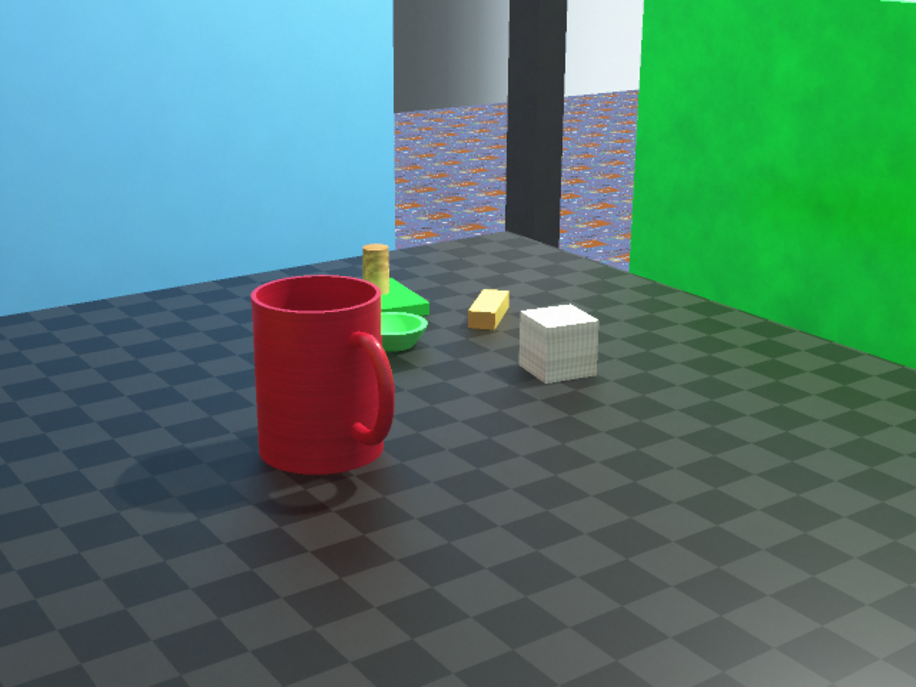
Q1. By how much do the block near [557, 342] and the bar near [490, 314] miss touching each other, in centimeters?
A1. 8.5

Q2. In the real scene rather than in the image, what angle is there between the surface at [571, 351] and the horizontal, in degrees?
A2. 90

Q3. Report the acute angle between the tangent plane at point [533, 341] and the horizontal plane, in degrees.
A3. 90

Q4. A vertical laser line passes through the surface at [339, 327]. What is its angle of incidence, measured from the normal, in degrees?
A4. 90

